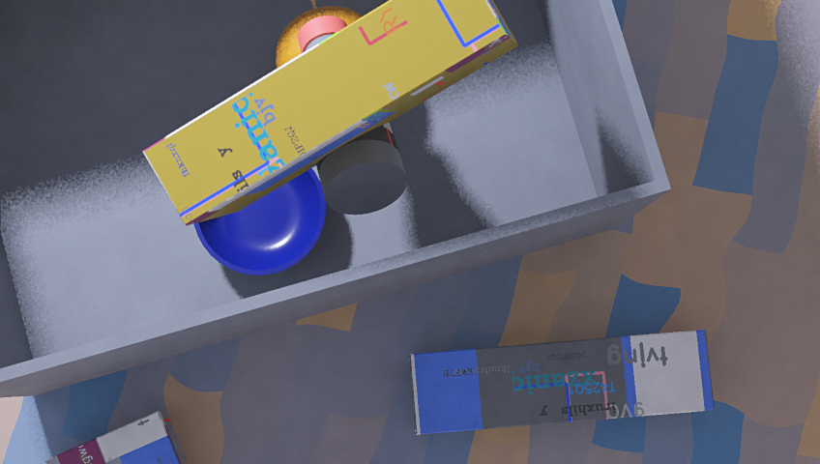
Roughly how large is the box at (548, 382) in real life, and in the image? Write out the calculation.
Physical size ≈ 17.7 cm
Endpoints: (413, 394), (709, 369)
Apparent size = √((709 − 413)² + (394 − 369)²) = 297 px
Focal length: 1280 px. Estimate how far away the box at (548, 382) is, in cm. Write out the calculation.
Distance from the camera = focal length × physical size ÷ apparent size = 1280 × 17.7 ÷ 297 = 76.3 cm
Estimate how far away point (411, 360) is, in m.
0.76
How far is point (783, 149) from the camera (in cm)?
81.3
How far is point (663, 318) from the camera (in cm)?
80.1
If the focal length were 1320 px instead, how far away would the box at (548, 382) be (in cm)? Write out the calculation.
Distance from the camera = focal length × physical size ÷ apparent size = 1320 × 17.7 ÷ 297 = 78.7 cm
